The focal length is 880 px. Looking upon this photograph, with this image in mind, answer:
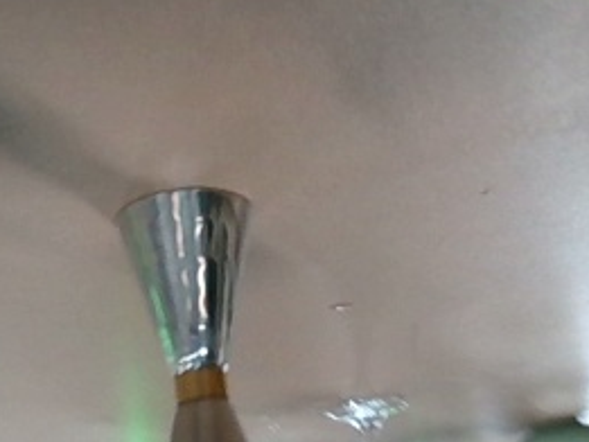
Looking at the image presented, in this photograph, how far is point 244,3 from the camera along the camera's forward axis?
16.5 cm

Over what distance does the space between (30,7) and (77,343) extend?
0.25 meters

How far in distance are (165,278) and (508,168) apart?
0.352 feet

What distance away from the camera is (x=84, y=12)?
160 mm

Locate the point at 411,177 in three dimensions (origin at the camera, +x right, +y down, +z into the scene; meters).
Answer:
(0.035, -0.013, 0.259)

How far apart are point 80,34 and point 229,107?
0.05 metres

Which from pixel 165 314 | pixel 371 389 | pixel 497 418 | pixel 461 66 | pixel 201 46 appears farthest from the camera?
pixel 497 418

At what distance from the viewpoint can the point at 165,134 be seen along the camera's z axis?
211 mm

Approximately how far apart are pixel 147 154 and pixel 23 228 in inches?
2.23

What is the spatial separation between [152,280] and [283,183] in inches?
1.86

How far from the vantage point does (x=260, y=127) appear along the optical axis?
21.5 centimetres

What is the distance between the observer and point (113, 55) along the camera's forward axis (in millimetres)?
176

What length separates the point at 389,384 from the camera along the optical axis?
0.61 metres

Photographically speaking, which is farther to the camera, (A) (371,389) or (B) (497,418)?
(B) (497,418)

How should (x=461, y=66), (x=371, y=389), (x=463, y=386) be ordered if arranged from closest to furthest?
(x=461, y=66) < (x=371, y=389) < (x=463, y=386)

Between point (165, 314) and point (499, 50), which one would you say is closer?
point (499, 50)

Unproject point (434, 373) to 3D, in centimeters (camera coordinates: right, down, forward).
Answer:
(9.4, 10.3, 59.5)

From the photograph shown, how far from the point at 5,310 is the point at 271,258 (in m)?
0.10

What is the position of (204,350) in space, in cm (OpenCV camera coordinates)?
(-2.5, 3.6, 24.7)

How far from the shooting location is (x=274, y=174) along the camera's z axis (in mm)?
243

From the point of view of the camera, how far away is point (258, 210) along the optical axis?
0.877 feet

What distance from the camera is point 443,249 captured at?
13.08 inches

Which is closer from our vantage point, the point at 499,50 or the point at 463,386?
the point at 499,50
